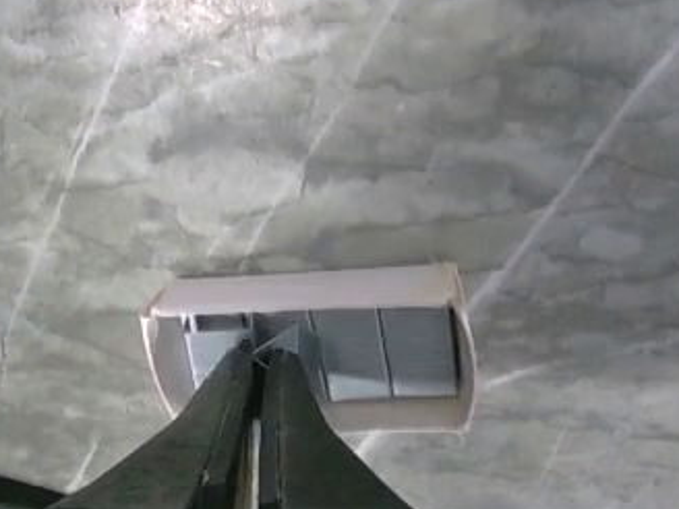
Question: What's the distance to the surface at [620, 503] from the camera position? In millimetres, please.
Answer: 177 millimeters.

Question: Can you tell how far the surface at [284, 19] is from the camera? In millimetres, please.
Answer: 127 millimeters.

Question: So how far away from us is the surface at [334, 54] in this picture? In millimetres, please.
Answer: 129 millimeters.

